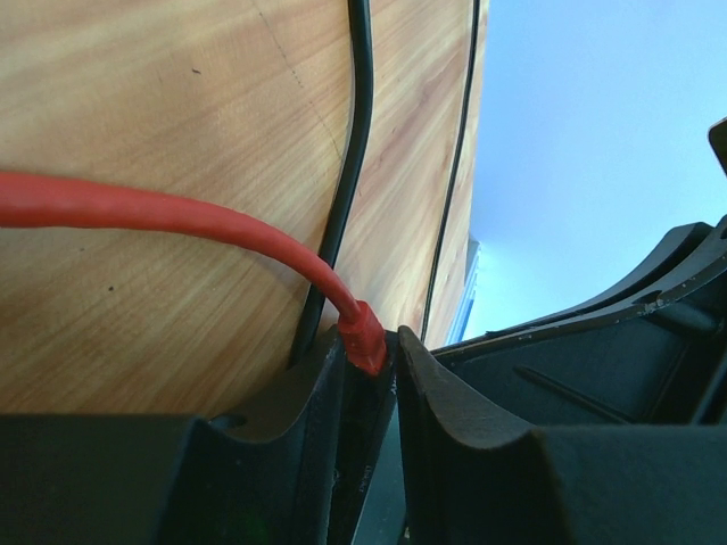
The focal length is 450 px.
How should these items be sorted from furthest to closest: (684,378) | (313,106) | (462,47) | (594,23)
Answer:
(594,23), (462,47), (684,378), (313,106)

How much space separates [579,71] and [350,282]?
305 millimetres

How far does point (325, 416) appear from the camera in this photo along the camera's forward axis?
0.10 m

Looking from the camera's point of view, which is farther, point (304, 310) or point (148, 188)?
point (304, 310)

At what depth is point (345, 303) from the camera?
0.12 metres

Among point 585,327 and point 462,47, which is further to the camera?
point 462,47

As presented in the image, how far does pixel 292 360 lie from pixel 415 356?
0.119ft

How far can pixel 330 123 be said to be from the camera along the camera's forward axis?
0.12 metres

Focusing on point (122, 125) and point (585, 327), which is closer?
point (122, 125)

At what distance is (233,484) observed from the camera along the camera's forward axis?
0.04m

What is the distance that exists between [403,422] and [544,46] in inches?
13.41

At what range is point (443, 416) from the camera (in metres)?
0.07

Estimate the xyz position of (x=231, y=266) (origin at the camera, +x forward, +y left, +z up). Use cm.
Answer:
(9.3, 2.7, 0.1)

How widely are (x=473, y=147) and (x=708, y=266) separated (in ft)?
0.80

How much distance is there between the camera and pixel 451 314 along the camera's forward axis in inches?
16.12

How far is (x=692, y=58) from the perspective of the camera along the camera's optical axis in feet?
1.04

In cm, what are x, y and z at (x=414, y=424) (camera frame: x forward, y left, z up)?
(8.9, -1.0, -3.1)

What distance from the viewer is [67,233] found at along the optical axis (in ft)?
0.19

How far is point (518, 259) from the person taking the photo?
0.51 m

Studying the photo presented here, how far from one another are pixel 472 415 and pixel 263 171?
0.07m

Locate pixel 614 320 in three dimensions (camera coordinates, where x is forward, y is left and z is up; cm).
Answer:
(13.7, -7.9, -1.5)

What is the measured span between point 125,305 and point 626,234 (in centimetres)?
47.3

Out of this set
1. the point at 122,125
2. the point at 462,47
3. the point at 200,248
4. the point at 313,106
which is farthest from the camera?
the point at 462,47
